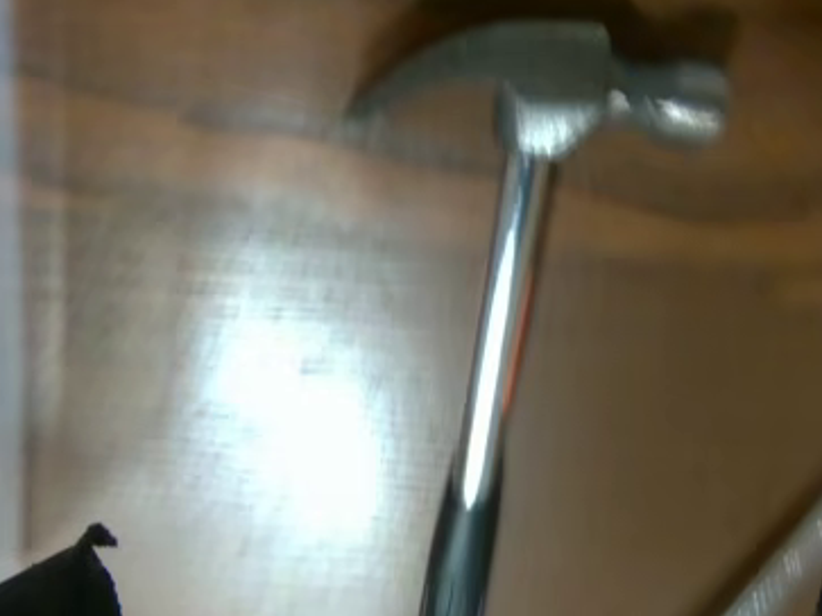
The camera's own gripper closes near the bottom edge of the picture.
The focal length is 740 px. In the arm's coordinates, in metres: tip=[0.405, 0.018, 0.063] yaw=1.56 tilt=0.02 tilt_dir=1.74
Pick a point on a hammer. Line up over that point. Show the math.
Hammer: at (492, 365)
Going straight down, the gripper lands at: (454, 353)
Offset right in the image ≈ 0.009 m
Offset up in the image ≈ -0.002 m
Image right, in the arm's axes = (cos(yaw), sin(yaw)) = (cos(1.56), sin(1.56)) = (0.011, 1.000)
Image up, in the arm's axes = (-sin(yaw), cos(yaw)) = (-1.000, 0.011)
Move = offset right × image right + offset up × image up = 0.009 × (0.011, 1.000) + (-0.002) × (-1.000, 0.011) = (0.002, 0.009) m
New position = tip + move = (0.405, 0.018) + (0.002, 0.009) = (0.407, 0.027) m
Distance to move = √(0.002² + 0.009²) = 0.009 m
Already lined up (within 0.02 m)? 0.009 < 0.02, so yes
